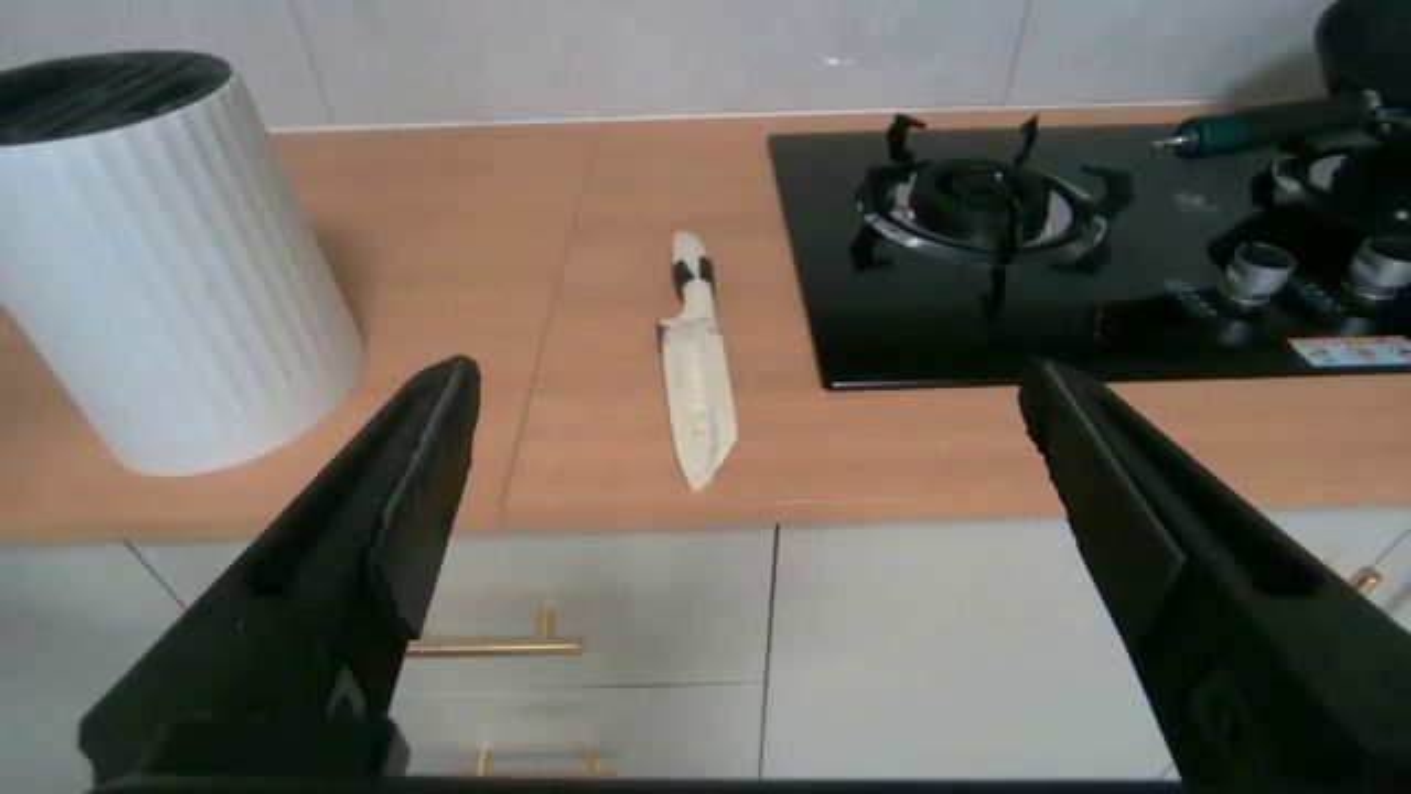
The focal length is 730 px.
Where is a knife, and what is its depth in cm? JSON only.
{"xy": [695, 380], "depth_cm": 46.3}
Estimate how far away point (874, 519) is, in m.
0.411
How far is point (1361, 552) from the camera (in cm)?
44.7
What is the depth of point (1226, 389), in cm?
47.1
